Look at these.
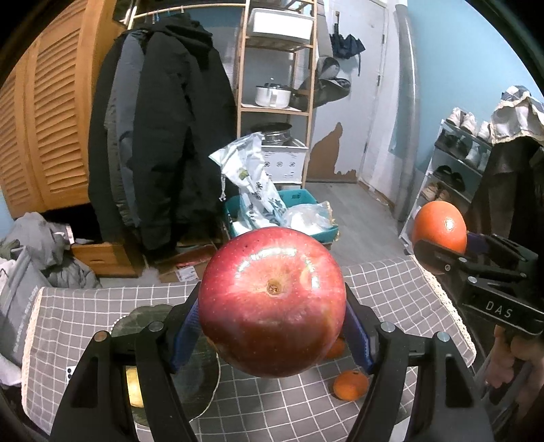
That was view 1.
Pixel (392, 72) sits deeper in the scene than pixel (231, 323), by 111 cm.
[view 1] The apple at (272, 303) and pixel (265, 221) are 61 cm apart.
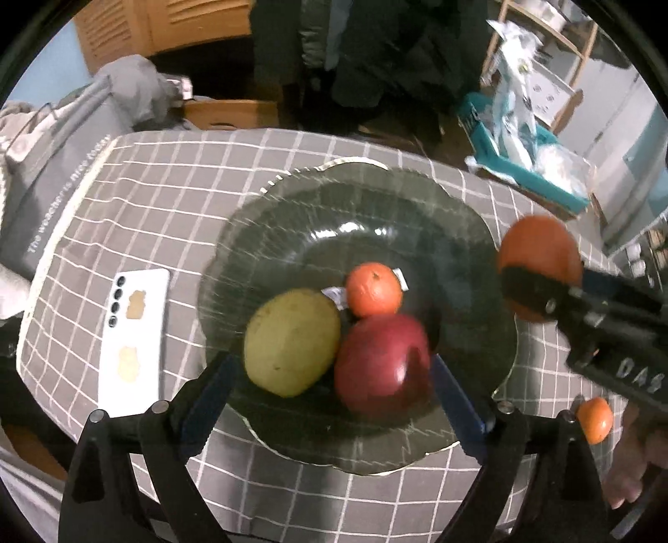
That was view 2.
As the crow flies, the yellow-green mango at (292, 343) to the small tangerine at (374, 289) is 7 cm.
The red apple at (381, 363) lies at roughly 14 cm from the camera.
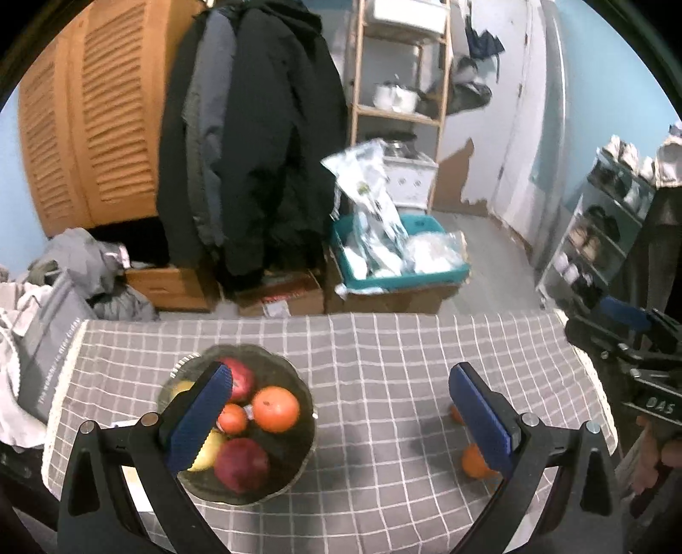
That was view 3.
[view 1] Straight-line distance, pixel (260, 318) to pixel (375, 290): 51 cm.
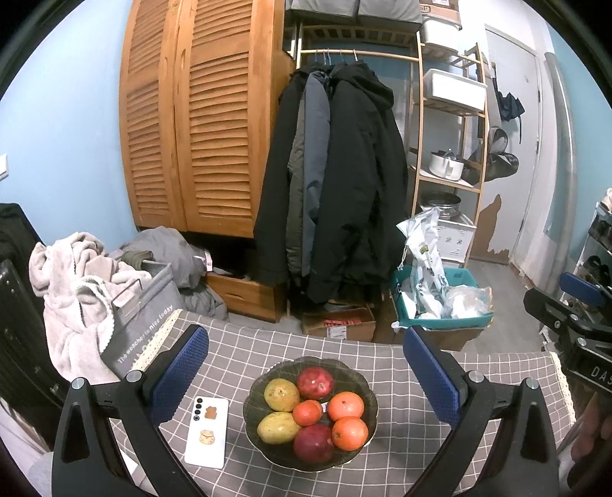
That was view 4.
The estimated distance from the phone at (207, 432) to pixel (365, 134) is 80 cm.
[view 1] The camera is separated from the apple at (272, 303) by 7 cm.
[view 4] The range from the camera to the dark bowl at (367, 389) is 38 cm.
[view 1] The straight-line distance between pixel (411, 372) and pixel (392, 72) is 204 cm.
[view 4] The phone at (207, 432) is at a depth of 32 cm.
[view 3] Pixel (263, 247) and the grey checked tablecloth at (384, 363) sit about 42 cm from each other.
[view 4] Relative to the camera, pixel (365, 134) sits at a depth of 58 cm.
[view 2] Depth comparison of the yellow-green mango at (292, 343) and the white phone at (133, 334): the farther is the white phone.
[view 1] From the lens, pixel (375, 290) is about 48 cm away.
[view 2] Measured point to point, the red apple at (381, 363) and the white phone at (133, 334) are 21 cm apart.
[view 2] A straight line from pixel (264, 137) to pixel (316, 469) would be 34 cm long.
